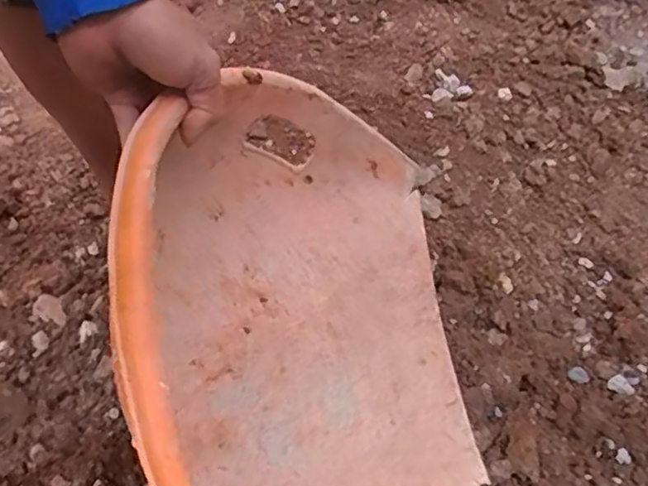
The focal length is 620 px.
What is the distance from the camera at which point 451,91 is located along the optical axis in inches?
33.93

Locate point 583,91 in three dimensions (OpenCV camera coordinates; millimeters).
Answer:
(393, -229, 923)

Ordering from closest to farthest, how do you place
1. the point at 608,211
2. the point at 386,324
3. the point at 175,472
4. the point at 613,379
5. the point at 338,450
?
the point at 175,472
the point at 338,450
the point at 386,324
the point at 613,379
the point at 608,211

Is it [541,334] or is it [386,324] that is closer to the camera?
[386,324]

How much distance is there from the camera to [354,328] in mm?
586

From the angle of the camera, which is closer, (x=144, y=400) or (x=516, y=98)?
(x=144, y=400)

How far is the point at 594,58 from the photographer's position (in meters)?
0.931

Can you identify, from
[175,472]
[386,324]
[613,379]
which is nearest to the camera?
[175,472]

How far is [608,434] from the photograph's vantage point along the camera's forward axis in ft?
2.485

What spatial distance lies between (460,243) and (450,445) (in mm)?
325

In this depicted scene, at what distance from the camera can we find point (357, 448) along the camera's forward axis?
0.540m

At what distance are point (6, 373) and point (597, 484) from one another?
70.0 centimetres

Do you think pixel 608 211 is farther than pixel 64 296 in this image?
Yes

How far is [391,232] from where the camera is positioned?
0.647m

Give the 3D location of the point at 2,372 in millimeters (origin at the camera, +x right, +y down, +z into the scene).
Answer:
(-362, 145, 718)

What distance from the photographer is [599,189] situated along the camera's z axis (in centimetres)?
88.7

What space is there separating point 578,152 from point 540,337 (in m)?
0.285

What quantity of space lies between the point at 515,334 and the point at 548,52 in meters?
0.442

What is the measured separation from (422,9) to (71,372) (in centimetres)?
71.0

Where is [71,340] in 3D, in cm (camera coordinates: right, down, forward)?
(-29.2, 11.3, 73.3)

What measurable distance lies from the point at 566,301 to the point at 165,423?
2.187ft

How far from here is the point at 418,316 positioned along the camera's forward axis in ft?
2.107

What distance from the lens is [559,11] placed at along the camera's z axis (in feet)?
3.244
